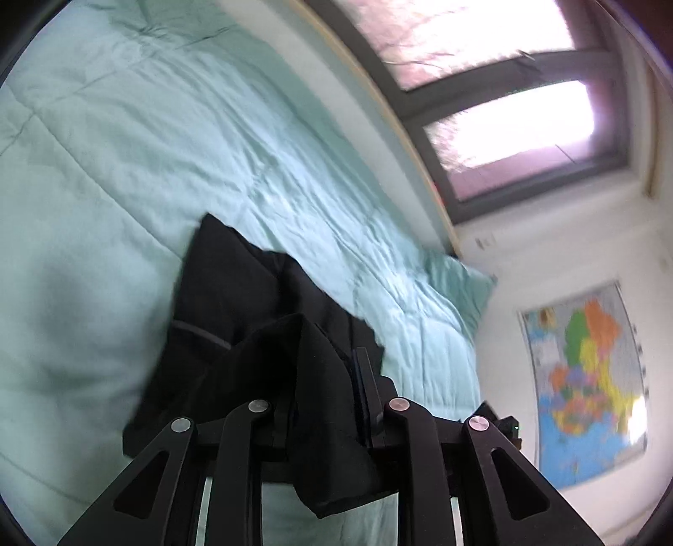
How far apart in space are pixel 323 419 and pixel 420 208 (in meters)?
1.00

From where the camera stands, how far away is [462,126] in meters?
0.76

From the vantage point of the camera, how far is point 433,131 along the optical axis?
0.80 meters

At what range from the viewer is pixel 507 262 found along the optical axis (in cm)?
103.7

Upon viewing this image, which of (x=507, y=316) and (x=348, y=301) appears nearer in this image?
(x=348, y=301)

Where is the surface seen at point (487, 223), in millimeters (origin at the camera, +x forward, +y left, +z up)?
(1052, -748, 293)

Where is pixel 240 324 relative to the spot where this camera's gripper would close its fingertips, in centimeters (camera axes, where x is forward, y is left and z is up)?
(19.1, 11.8, -1.8)

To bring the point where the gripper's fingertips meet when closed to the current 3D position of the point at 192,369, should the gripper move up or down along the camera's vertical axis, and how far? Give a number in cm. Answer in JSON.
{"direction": "down", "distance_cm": 5.7}

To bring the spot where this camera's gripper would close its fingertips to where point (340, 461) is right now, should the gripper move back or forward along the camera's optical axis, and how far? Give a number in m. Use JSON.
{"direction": "back", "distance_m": 0.066}

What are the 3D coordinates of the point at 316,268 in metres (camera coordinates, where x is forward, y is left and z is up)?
(0.524, 0.030, 0.034)

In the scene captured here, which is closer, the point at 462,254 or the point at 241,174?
the point at 241,174

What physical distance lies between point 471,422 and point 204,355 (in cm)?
27.4

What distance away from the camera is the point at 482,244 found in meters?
1.06

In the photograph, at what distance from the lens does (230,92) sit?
1.317 feet

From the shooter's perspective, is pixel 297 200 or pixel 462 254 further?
pixel 462 254

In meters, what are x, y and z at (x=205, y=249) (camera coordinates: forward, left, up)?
(0.300, 0.160, 0.045)

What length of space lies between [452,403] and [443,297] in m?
0.45

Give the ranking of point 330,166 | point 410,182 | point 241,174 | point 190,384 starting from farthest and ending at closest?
1. point 410,182
2. point 330,166
3. point 241,174
4. point 190,384

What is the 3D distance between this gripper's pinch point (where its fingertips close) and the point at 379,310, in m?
0.61

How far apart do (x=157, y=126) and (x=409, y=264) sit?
3.082ft

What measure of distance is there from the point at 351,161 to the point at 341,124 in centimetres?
14.1

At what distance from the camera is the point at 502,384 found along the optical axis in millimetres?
921

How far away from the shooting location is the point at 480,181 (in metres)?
0.97

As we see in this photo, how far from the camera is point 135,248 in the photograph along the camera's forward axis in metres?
0.22

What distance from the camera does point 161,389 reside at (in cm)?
19.9

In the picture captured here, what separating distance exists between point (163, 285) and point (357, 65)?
0.75 metres

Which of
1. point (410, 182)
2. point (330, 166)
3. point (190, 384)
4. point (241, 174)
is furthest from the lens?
point (410, 182)
